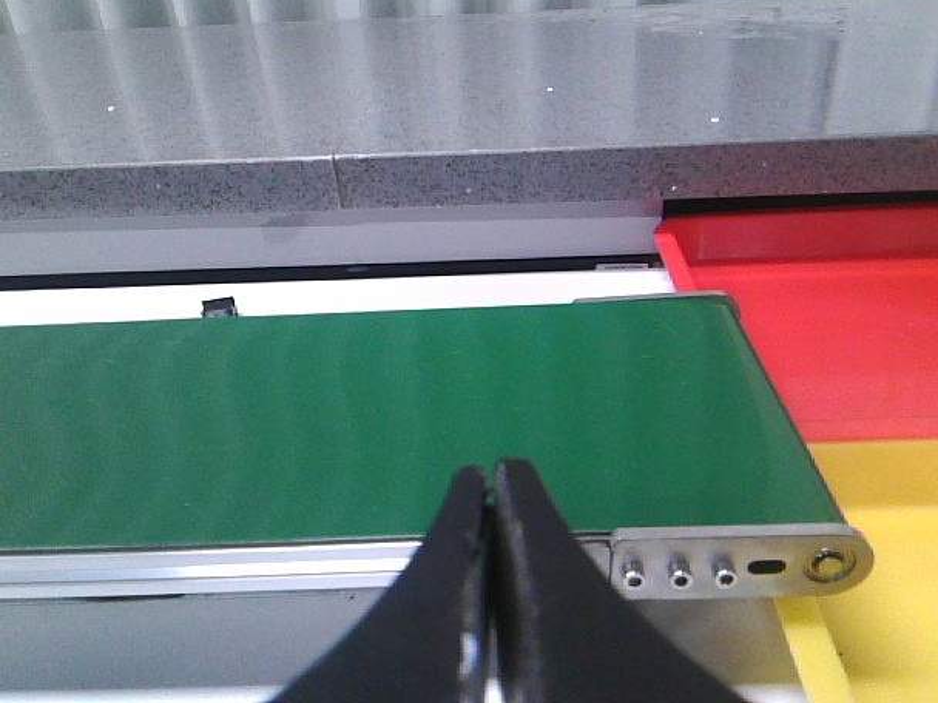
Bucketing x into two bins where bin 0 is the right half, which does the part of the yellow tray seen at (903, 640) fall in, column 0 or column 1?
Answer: column 0
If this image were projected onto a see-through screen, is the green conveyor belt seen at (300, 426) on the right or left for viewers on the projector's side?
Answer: left
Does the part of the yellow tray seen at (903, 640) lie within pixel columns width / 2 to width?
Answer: yes
